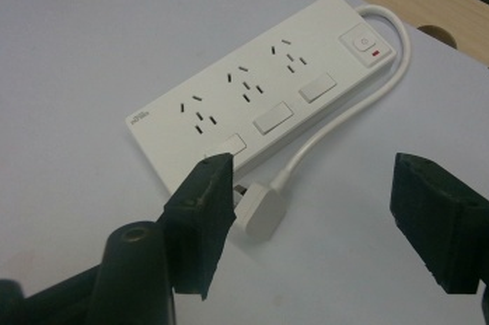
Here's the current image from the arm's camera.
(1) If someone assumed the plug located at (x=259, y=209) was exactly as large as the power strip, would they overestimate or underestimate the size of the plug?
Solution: overestimate
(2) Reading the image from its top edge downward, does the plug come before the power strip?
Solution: no
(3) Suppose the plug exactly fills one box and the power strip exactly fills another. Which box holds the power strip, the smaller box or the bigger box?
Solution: the bigger box
